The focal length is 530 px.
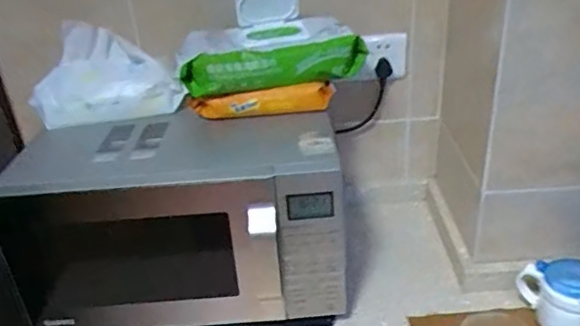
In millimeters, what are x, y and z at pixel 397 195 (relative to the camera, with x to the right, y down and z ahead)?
(229, 69, 1135)

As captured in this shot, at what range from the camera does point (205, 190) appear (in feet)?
2.271

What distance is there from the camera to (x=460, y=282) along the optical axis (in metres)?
0.892

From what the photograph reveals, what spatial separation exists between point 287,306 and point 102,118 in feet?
1.351

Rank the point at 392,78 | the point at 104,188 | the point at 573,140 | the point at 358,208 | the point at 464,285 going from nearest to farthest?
the point at 104,188 < the point at 573,140 < the point at 464,285 < the point at 392,78 < the point at 358,208

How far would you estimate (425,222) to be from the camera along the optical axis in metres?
1.083

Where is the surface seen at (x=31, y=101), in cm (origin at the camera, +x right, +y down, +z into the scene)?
(-38.2, -9.0, 78.9)

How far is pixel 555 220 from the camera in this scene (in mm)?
853

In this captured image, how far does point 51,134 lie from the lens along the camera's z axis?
0.853m

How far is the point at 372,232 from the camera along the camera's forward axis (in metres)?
1.066

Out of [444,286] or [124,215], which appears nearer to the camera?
[124,215]

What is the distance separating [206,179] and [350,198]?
0.501 m

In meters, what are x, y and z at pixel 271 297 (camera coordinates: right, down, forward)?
(-0.027, 0.199, 0.789)

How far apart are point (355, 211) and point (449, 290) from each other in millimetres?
274

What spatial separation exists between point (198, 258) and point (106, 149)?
211mm

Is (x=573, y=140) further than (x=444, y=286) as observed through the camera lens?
No

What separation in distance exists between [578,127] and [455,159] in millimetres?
361

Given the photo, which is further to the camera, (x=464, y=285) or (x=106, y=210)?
(x=464, y=285)

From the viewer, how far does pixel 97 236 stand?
743 millimetres

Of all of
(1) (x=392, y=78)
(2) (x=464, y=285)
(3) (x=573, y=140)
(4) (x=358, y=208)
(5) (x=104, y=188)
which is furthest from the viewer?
(4) (x=358, y=208)

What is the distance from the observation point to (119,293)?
2.600ft

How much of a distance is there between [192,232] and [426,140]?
572 mm

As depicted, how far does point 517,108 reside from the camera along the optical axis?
2.498 feet
